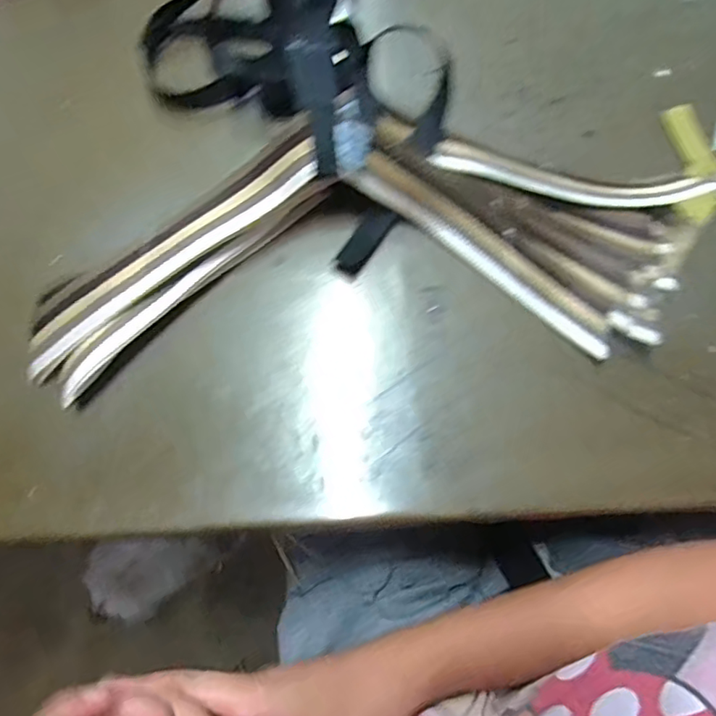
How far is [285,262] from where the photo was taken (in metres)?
0.349

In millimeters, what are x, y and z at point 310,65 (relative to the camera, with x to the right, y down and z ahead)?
(-27, -166, 328)

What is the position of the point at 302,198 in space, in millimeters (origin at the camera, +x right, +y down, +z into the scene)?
(-32, -92, 332)

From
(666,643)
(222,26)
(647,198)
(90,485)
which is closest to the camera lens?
(666,643)

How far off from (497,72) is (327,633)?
0.418m

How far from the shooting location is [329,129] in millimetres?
325

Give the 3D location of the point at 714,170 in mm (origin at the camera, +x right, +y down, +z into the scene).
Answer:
(231, -121, 375)

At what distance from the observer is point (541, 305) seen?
1.132ft

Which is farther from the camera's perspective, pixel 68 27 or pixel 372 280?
pixel 68 27

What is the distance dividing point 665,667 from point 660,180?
0.269m

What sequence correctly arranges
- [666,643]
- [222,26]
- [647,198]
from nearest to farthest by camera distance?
[666,643]
[647,198]
[222,26]

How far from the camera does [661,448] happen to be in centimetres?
32.4

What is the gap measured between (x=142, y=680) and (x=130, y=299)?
0.650 ft

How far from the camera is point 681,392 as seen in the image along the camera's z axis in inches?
13.18

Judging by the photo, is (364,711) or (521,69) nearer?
(364,711)

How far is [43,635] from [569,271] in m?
1.045

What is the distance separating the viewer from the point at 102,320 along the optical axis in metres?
0.321

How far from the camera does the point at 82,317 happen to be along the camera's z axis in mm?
318

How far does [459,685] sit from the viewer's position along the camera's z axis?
0.273m

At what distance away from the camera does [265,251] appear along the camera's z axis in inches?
13.74

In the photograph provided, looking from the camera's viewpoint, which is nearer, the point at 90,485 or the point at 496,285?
the point at 90,485
